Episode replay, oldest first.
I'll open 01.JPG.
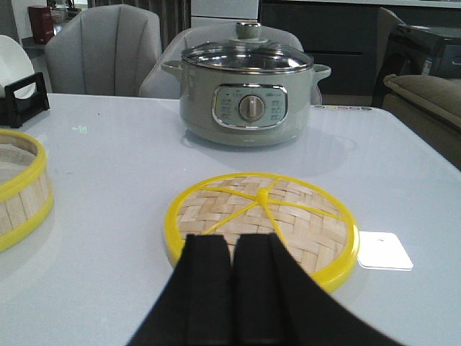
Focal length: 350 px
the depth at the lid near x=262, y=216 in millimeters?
381
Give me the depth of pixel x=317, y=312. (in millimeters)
73
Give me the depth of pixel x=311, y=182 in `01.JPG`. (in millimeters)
533
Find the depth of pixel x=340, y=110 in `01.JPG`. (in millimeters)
856
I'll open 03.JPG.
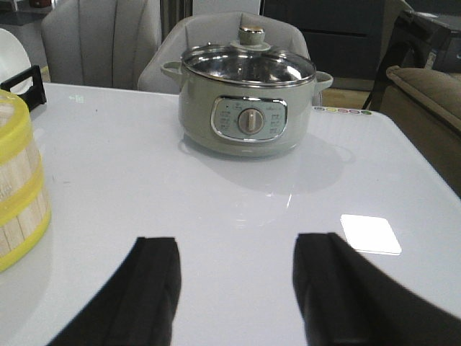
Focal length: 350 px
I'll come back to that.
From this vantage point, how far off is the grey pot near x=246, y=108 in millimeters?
547
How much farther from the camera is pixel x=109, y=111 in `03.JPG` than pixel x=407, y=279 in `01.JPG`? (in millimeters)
395
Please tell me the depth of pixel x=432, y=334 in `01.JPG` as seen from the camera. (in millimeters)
304
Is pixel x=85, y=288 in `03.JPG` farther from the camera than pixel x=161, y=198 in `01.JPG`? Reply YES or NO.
NO
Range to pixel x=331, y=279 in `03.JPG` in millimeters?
91
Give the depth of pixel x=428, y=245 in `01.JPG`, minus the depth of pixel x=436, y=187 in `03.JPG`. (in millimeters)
-188
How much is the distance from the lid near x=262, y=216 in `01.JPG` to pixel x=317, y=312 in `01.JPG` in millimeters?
309
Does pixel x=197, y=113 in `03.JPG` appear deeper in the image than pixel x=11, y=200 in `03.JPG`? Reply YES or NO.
YES
